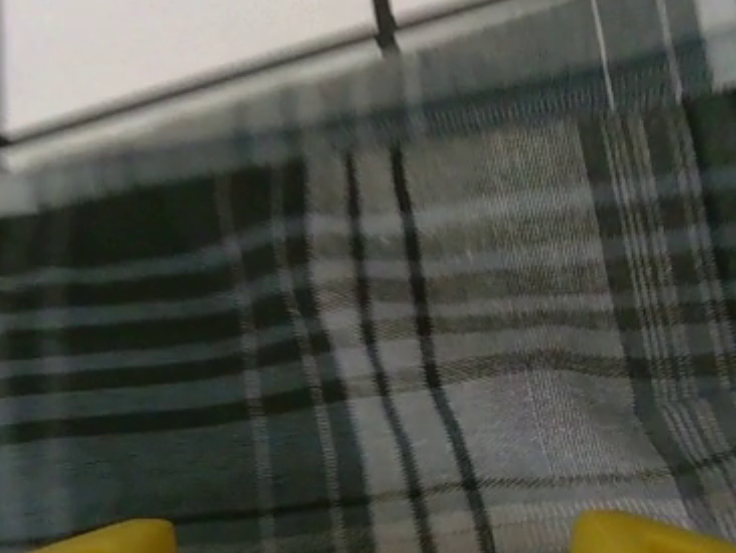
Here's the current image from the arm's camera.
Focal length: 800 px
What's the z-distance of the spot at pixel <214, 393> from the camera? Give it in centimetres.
15 centimeters
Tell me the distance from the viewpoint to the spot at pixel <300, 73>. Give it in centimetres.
17 centimeters
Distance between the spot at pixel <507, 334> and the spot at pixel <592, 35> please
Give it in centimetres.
6 centimeters
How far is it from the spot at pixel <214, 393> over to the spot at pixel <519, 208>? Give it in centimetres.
7 centimeters
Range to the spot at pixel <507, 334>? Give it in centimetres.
14 centimeters
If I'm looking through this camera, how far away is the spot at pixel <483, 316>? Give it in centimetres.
14 centimeters
